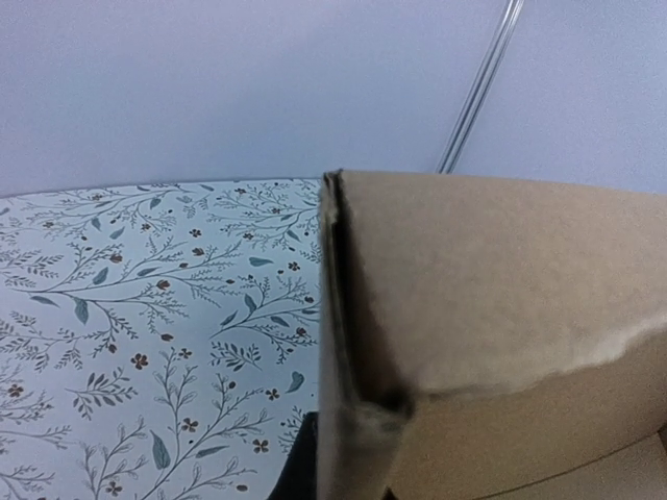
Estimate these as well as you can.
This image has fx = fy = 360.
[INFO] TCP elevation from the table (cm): 20.4
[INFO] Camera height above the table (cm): 29.6
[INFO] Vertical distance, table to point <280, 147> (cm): 6.4
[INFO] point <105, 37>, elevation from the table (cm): 23.0
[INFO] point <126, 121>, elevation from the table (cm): 10.6
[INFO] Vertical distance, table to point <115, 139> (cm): 7.8
